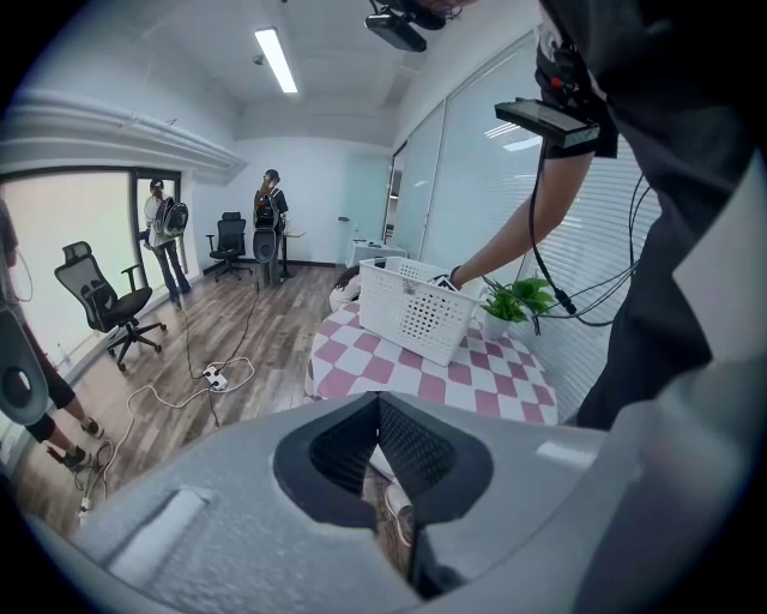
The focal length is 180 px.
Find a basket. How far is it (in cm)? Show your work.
Position in the image: (420, 317)
Opposite edges: (362, 284), (466, 327)
Apparent size = √((466 - 362)² + (327 - 284)²) = 113 px
Real size ≈ 30.8 cm
Depth = focal length · real size / apparent size = 180 · 30.8 / 113 = 49.1 cm
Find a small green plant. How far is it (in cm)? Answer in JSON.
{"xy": [507, 301], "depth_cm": 59.5}
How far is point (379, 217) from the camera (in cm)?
351.2
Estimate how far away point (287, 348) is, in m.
1.474
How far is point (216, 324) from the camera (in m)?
1.509
